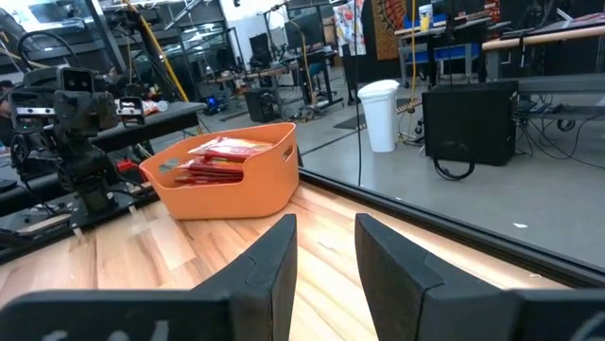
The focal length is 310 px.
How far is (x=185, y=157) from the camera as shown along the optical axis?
2.153 feet

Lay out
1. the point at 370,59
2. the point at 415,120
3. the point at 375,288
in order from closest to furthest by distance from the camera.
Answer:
the point at 375,288 → the point at 415,120 → the point at 370,59

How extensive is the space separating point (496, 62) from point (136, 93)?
2531 millimetres

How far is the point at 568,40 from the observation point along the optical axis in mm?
1883

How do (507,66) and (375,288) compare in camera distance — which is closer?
(375,288)

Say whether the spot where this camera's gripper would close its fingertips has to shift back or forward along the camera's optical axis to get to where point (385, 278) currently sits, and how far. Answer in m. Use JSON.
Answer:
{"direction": "back", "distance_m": 0.032}

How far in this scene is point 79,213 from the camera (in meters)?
0.654

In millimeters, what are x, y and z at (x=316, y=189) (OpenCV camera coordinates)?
(30, 33, 587)

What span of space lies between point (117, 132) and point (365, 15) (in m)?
5.022

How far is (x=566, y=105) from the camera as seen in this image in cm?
228.7

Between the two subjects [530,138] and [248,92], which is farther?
[248,92]

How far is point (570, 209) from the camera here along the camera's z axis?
1.597 meters

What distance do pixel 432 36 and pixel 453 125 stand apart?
1.004m

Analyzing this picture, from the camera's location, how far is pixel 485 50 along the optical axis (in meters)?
2.239

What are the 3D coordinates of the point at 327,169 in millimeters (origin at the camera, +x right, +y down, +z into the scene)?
(244, -30, 2761)

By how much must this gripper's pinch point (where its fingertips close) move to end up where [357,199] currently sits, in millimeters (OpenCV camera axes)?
(85, 26, 400)

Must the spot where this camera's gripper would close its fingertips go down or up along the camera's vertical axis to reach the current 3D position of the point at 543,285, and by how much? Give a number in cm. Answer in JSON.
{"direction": "down", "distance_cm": 8.9}

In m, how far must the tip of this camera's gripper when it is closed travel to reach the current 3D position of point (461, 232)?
0.321

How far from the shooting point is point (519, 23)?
2.310 metres

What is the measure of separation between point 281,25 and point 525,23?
333.0 centimetres

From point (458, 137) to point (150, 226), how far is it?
2.235m

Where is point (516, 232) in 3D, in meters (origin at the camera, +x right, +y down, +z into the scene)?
(1.093, 0.303, 1.532)

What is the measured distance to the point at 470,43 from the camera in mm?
2529

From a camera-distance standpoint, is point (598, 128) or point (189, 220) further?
point (598, 128)

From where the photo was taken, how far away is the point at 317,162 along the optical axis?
2.961m

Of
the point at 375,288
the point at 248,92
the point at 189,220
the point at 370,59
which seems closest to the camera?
the point at 375,288

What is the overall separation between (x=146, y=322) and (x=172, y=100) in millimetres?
1493
